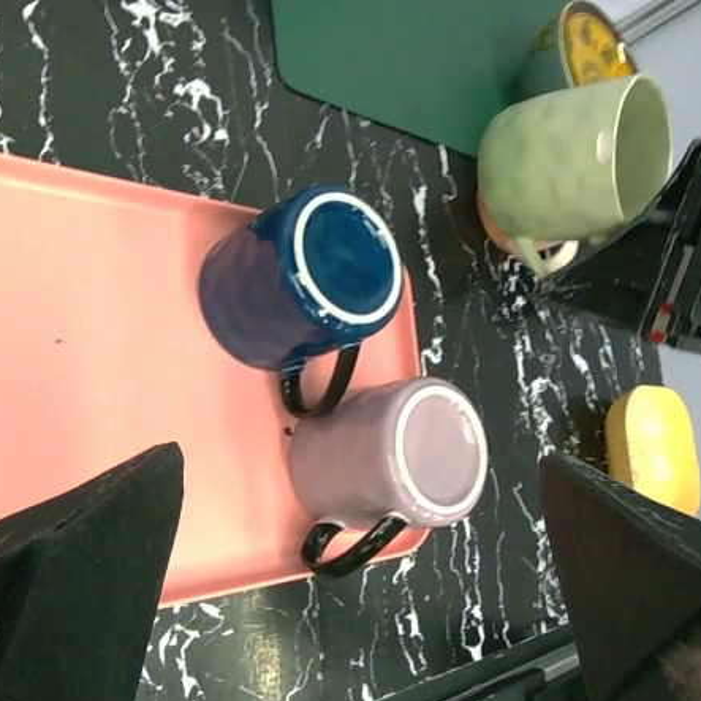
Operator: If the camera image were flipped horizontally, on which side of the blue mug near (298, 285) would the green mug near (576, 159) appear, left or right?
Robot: left
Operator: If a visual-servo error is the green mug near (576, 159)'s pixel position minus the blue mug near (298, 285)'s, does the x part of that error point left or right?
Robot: right
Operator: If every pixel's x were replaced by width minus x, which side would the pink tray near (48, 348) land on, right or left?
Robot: right
